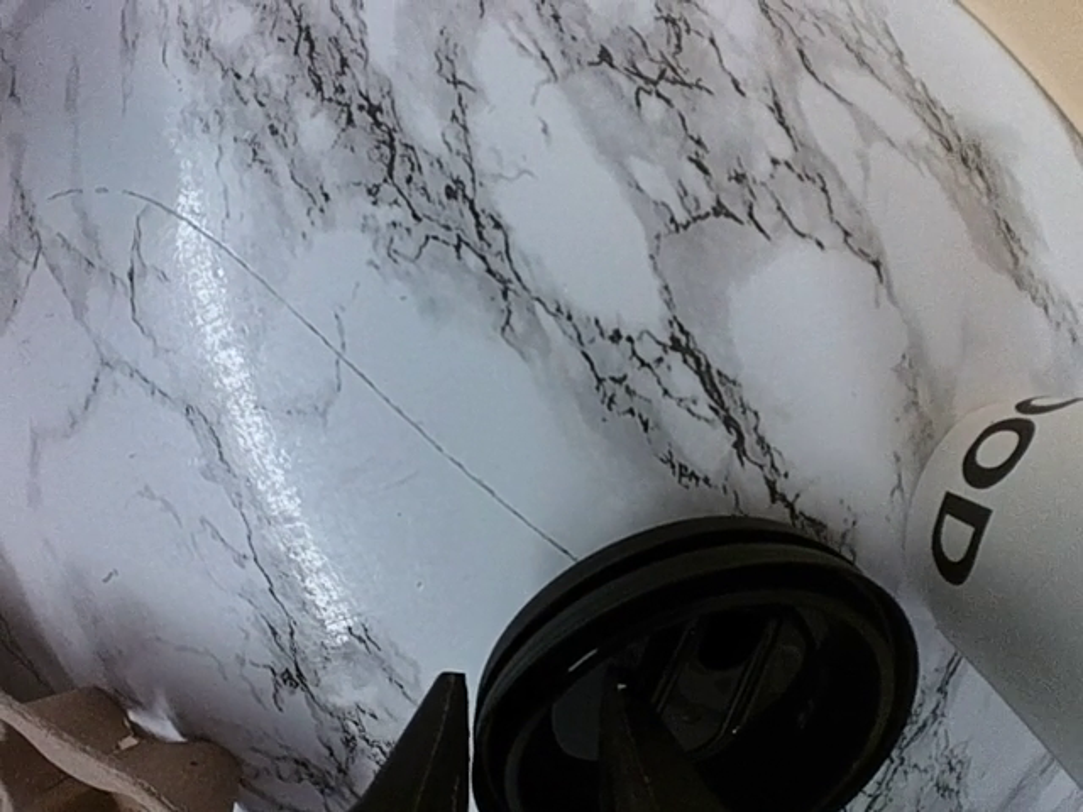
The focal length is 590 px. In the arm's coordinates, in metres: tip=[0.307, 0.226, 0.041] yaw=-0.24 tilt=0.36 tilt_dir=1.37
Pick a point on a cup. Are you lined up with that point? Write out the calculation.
Cup: at (994, 523)
Spot straight below the gripper: (533, 697)
Error right in the image ≈ 0.089 m
Error up in the image ≈ 0.029 m
Image right, in the arm's axes = (cos(yaw), sin(yaw)) = (cos(-0.24), sin(-0.24)) = (0.971, -0.238)
Image up, in the arm's axes = (-sin(yaw), cos(yaw)) = (0.238, 0.971)
Move = error right * image right + error up * image up = 0.089 * (0.971, -0.238) + 0.029 * (0.238, 0.971) = (0.093, 0.007) m
Goal = tip + move = (0.307, 0.226) + (0.093, 0.007) = (0.400, 0.233) m
Distance to move = sqrt(0.093^2 + 0.007^2) = 0.093 m
Lined up (within 0.02 m)? 0.093 >= 0.02, so no
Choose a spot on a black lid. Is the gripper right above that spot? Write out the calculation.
Black lid: at (769, 655)
Spot straight below the gripper: (533, 697)
Error right in the image ≈ 0.049 m
Error up in the image ≈ -0.001 m
Image right, in the arm's axes = (cos(yaw), sin(yaw)) = (cos(-0.24), sin(-0.24)) = (0.971, -0.238)
Image up, in the arm's axes = (-sin(yaw), cos(yaw)) = (0.238, 0.971)
Move = error right * image right + error up * image up = 0.049 * (0.971, -0.238) + (-0.001) * (0.238, 0.971) = (0.047, -0.013) m
Goal = tip + move = (0.307, 0.226) + (0.047, -0.013) = (0.354, 0.213) m
Distance to move = sqrt(0.047^2 + (-0.013)^2) = 0.049 m
Lined up (within 0.02 m)? 0.049 >= 0.02, so no
